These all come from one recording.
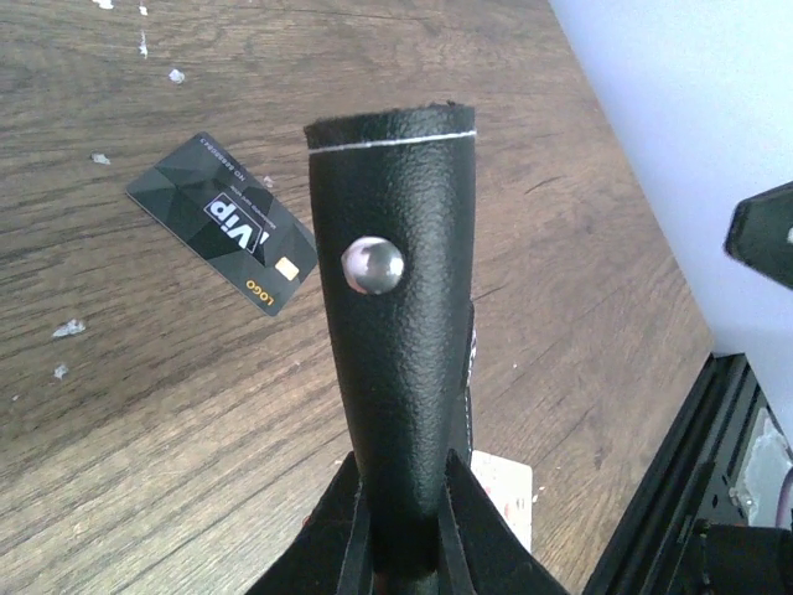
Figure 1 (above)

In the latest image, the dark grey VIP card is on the left.
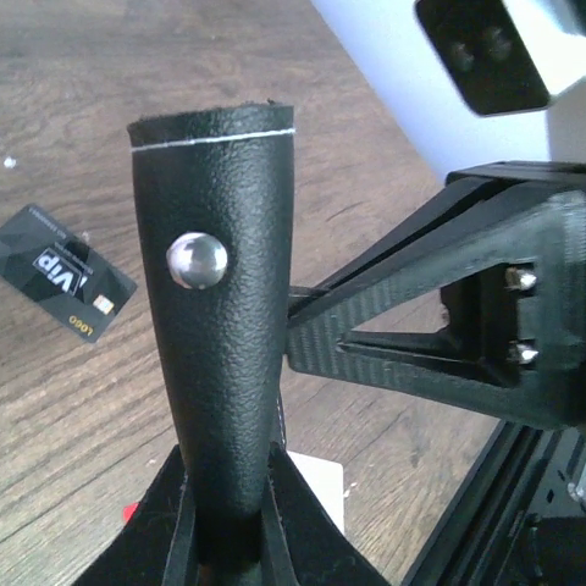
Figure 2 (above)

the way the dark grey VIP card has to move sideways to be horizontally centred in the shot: right.
